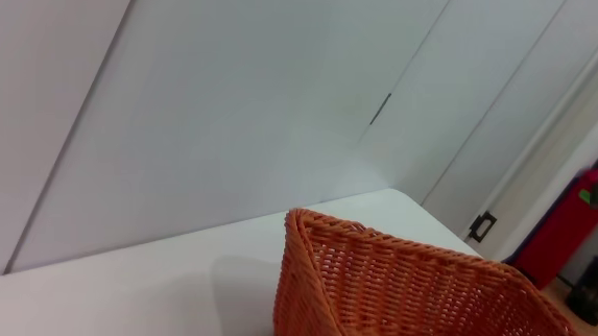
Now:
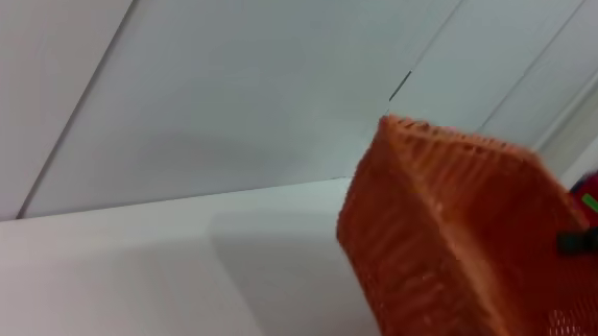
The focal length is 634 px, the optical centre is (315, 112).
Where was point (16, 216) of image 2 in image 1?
[4, 270]
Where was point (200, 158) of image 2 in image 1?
[187, 194]
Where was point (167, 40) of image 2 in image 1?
[144, 86]
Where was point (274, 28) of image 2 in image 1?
[251, 65]
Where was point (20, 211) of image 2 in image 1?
[8, 263]
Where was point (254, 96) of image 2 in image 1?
[235, 130]
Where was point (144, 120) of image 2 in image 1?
[127, 164]
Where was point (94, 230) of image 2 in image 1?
[84, 275]
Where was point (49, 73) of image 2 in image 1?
[29, 130]
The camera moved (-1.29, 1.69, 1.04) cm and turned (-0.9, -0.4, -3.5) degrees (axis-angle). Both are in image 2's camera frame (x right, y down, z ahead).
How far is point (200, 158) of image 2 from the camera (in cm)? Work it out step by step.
Match in image 1: (187, 194)
Lens distortion: small
Without the rotation = (187, 194) rotated by (0.9, 0.4, 3.5) degrees = (187, 176)
Parallax in y = 176 - 158 = 18 px
Pixels from centre = 176 - 112 = 64 px
Depth = (focal length * move down - pixels from centre * move ahead) / parallax = (634 * 1.69 - 64 * 1.04) / 18 = (1071.46 - 66.56) / 18 = 1004.9 / 18 = 55.8 cm
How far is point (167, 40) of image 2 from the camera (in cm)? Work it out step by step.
Match in image 1: (144, 86)
Lens distortion: small
Without the rotation = (144, 86) rotated by (0.9, 0.4, 3.5) degrees = (151, 66)
Parallax in y = 66 - 40 = 26 px
Pixels from centre = 66 - 112 = -46 px
Depth = (focal length * move down - pixels from centre * move ahead) / parallax = (634 * 1.69 - (-46) * 1.04) / 26 = (1071.46 - (-47.84)) / 26 = 1119.3 / 26 = 43.0 cm
